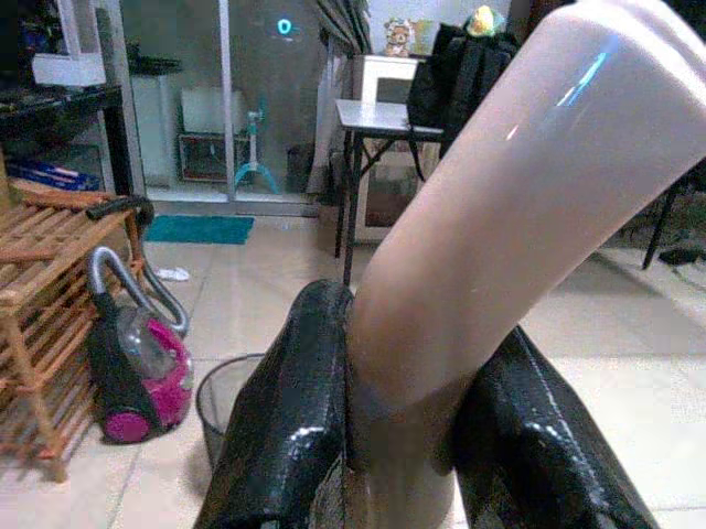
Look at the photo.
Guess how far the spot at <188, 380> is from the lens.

103.4 centimetres.

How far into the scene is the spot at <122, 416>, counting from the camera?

94.1 centimetres.

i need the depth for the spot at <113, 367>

92.6 centimetres.

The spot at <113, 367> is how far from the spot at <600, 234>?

103.7 centimetres.

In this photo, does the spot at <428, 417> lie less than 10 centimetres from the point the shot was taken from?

Yes.

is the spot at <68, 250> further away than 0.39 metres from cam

Yes.

